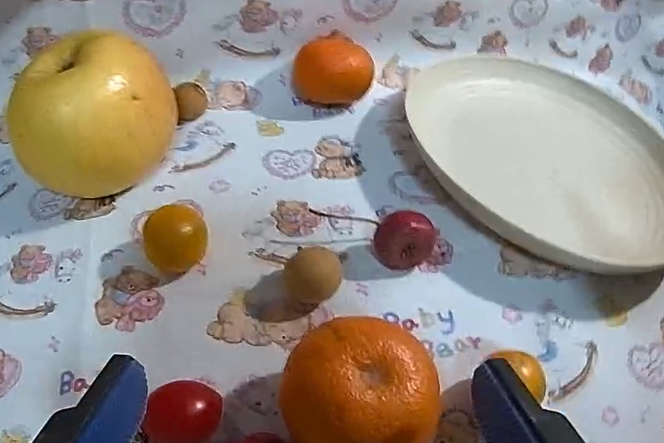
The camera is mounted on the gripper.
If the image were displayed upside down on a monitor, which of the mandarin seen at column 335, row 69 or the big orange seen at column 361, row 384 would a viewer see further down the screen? the mandarin
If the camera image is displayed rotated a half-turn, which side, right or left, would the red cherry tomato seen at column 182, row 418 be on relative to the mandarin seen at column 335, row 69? right
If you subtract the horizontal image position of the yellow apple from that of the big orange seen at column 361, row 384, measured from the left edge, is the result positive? yes
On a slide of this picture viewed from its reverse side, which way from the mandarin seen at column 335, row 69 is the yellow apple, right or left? right
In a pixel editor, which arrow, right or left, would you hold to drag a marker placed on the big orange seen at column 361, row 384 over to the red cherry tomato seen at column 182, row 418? left
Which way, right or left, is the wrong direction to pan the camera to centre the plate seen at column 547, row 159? left
